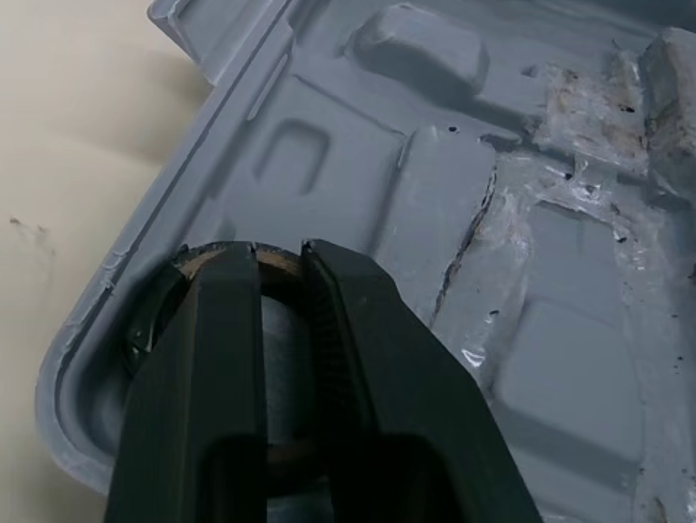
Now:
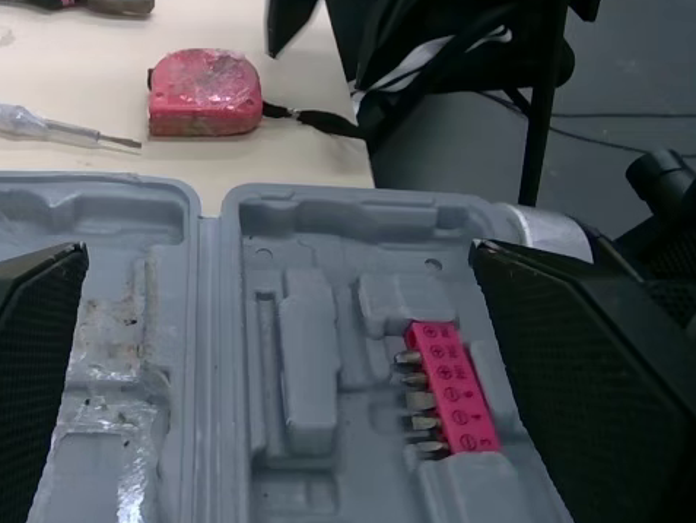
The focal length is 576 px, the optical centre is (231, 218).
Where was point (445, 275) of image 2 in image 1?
out of view
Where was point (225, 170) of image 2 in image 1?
out of view
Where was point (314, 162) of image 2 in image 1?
out of view
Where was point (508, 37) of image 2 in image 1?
out of view
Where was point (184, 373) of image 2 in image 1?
out of view
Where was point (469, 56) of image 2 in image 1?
out of view
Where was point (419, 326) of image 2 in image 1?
out of view
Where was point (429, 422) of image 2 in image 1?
out of view
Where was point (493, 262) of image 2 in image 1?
on the gripper
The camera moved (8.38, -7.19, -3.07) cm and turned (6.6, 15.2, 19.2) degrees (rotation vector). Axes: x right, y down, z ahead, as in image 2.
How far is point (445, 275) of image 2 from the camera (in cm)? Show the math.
Same point in image 1: out of view, so can't triangulate
Estimated depth ≈ 22.0 cm
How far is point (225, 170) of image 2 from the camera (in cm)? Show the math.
Same point in image 1: out of view, so can't triangulate
Estimated depth ≈ 26.8 cm
